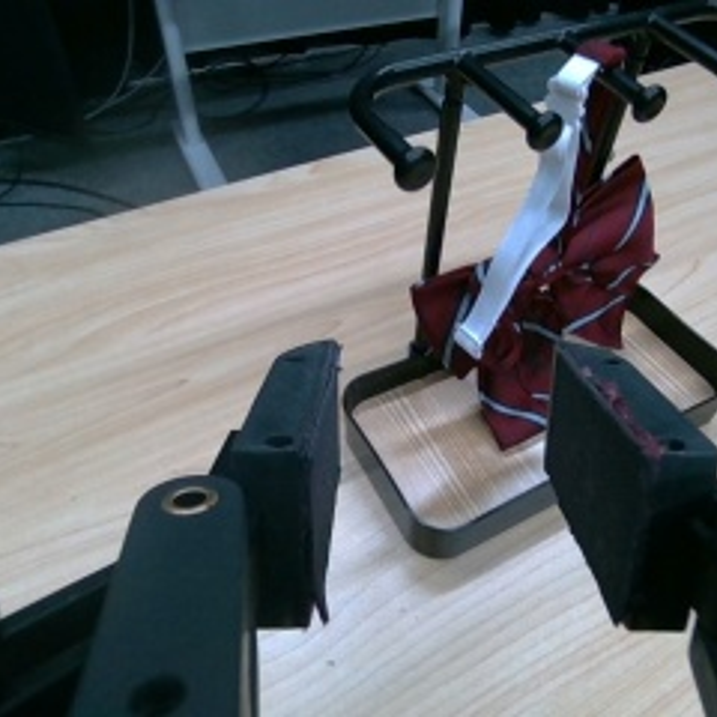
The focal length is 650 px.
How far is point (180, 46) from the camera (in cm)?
151.7
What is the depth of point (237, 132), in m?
1.777
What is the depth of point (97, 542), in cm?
30.4
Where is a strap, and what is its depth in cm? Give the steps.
Pixel: (548, 204)
Endpoints: (480, 356), (592, 60)
Size in pixels = √((592 - 480)² + (356 - 60)²) = 316 px
True size ≈ 11.9 cm
Depth = focal length × true size / size in pixels = 650 × 11.9 / 316 = 24.5 cm
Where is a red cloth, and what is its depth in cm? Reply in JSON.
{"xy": [578, 285], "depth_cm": 32.7}
